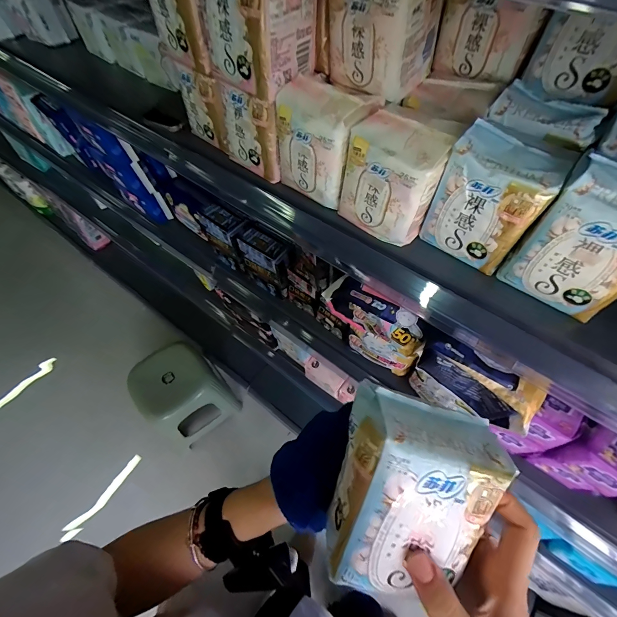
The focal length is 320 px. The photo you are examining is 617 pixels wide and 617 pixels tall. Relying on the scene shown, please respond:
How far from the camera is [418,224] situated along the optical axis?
377 millimetres

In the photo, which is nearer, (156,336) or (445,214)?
(445,214)

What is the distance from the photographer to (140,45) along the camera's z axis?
0.572 meters

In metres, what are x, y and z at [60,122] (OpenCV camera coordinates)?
(-0.628, -0.471, 0.811)

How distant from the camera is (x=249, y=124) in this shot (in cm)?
40.3

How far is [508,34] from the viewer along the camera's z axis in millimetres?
330

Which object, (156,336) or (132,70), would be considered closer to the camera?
(132,70)

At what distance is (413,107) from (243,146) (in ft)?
0.722

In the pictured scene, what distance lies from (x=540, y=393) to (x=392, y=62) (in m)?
0.407

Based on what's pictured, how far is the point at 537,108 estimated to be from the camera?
31.8cm

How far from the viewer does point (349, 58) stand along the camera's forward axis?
1.169 ft

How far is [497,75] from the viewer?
0.364 meters

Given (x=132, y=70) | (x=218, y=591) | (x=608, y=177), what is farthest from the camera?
(x=132, y=70)

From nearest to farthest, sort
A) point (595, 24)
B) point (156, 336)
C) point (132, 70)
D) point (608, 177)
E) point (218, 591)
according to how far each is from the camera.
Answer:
1. point (608, 177)
2. point (595, 24)
3. point (218, 591)
4. point (132, 70)
5. point (156, 336)

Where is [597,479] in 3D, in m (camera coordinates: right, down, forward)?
(0.391, 0.232, 0.435)

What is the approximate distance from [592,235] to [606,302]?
0.078 meters

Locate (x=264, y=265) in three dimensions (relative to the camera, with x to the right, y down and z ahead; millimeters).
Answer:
(-88, -85, 643)

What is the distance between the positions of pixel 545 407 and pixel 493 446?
29.5cm

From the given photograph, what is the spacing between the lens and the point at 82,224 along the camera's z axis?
169.4cm

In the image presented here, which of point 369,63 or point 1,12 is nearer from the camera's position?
point 369,63

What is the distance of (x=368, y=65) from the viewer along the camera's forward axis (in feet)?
1.150

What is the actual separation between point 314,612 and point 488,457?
0.422 m

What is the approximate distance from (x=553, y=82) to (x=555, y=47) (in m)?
0.032
